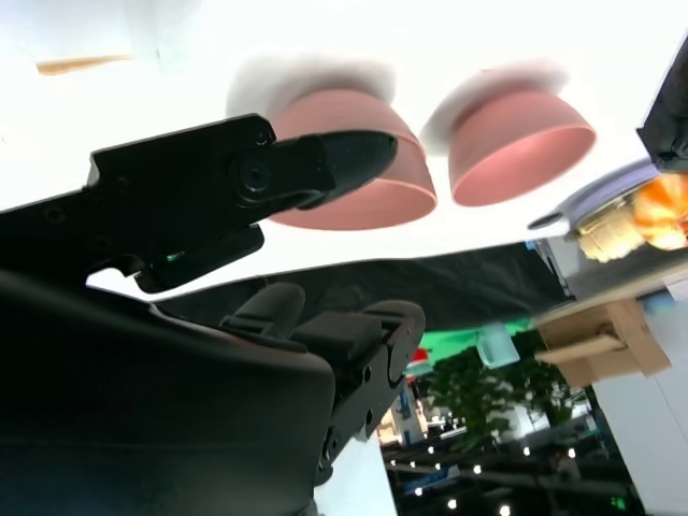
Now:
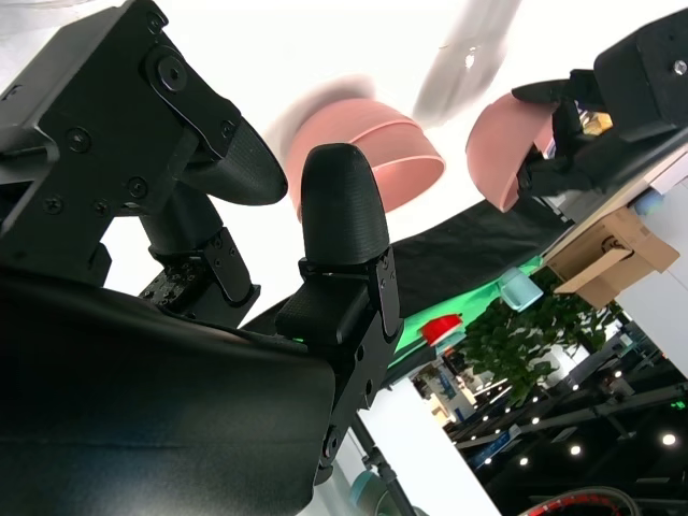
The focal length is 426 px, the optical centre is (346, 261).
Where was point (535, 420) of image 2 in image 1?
[477, 469]
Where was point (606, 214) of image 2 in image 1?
[613, 300]
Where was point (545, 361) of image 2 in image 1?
[504, 418]
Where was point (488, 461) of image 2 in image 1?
[418, 491]
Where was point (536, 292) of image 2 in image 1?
[513, 356]
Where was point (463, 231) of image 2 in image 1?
[462, 269]
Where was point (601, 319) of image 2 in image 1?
[573, 397]
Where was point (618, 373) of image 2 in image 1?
[572, 453]
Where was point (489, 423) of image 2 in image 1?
[432, 455]
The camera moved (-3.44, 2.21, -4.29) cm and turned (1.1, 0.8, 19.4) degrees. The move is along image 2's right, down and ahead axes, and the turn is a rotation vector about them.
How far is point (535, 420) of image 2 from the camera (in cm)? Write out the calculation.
In image 1: (477, 469)
Lens distortion: small
With the camera's turn undone = (477, 469) rotated by (-1.1, -0.8, -19.4) degrees = (535, 423)
Shift in y = 423 − 420 = 3 px, too small to triangulate
Estimated depth ≈ 477.3 cm
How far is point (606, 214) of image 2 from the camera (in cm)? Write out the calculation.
In image 1: (613, 300)
Lens distortion: small
With the camera's turn undone = (613, 300) rotated by (-1.1, -0.8, -19.4) degrees = (604, 219)
Shift in y = 219 − 214 = 5 px, too small to triangulate
Estimated depth ≈ 194.5 cm
